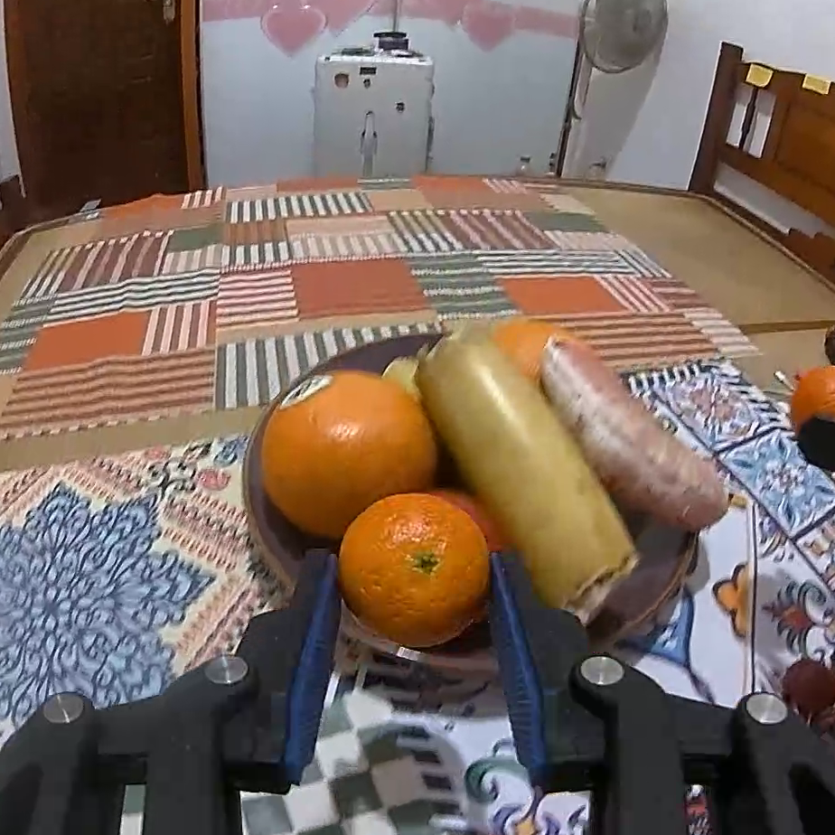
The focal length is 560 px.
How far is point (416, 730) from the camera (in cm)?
16.8
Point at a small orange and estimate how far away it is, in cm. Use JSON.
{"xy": [413, 558], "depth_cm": 10.9}
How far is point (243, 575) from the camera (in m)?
0.213
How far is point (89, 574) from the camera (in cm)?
20.3
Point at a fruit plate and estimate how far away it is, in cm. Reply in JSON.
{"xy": [664, 549], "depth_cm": 20.5}
